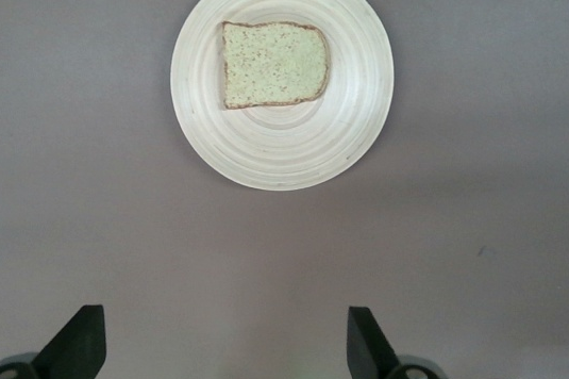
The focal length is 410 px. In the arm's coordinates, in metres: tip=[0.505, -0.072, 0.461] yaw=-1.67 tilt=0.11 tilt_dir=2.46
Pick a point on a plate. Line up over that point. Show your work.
Plate: at (281, 153)
Where the gripper would land: (263, 163)
Error right in the picture ≈ 0.025 m
Error up in the picture ≈ 0.013 m
Picture right, in the arm's axes = (cos(yaw), sin(yaw)) = (cos(-1.67), sin(-1.67)) = (-0.099, -0.995)
Picture up, in the arm's axes = (-sin(yaw), cos(yaw)) = (0.995, -0.099)
Move = error right · picture right + error up · picture up = 0.025 · (-0.099, -0.995) + 0.013 · (0.995, -0.099) = (0.010, -0.026) m
Goal = tip + move = (0.505, -0.072) + (0.010, -0.026) = (0.515, -0.098) m
Length of the move = √(0.010² + (-0.026)²) = 0.028 m
Already lined up (within 0.02 m)? 0.028 ≥ 0.02, so no
